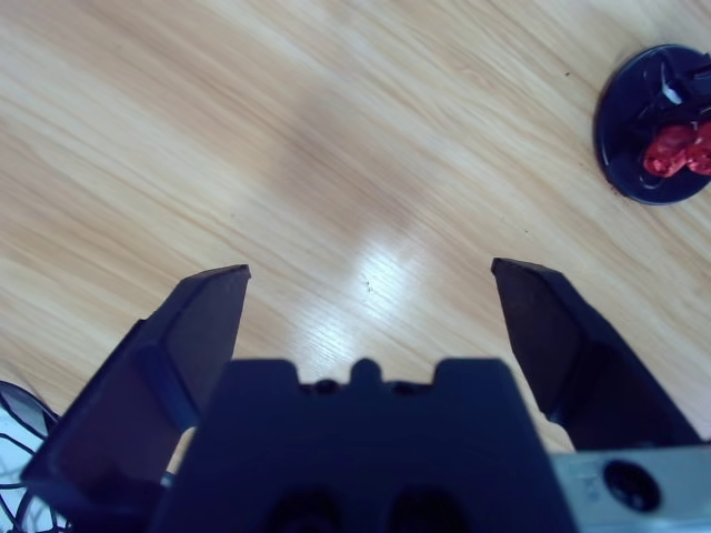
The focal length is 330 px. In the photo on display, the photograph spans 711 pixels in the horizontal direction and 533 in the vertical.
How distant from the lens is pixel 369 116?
0.227 m

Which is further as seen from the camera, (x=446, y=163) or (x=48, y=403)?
(x=48, y=403)

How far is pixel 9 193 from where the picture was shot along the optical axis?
0.225m

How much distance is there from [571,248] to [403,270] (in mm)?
131

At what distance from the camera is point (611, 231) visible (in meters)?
0.253

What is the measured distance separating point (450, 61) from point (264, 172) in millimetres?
147

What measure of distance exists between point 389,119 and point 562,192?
0.456 feet

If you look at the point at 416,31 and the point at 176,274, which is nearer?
the point at 416,31

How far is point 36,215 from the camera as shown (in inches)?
9.04

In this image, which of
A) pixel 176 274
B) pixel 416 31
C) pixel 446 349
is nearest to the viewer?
pixel 416 31

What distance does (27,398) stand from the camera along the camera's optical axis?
25.9 cm

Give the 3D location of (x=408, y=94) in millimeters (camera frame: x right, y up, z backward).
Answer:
(30, 128, -225)

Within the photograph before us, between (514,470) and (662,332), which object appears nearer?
(514,470)

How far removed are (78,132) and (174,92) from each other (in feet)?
0.239

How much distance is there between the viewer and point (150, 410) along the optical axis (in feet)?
0.235

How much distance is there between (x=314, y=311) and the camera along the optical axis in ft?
0.839

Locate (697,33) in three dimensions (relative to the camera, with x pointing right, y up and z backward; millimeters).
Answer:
(243, 182, -222)

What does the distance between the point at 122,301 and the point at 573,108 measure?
0.357 m

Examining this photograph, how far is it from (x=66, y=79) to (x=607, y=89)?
0.371 m

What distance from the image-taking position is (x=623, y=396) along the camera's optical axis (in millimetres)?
67

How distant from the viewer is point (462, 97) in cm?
22.7

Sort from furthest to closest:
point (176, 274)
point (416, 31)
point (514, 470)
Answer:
point (176, 274) → point (416, 31) → point (514, 470)

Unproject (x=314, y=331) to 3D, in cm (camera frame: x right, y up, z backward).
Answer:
(-3.9, -3.9, -25.9)
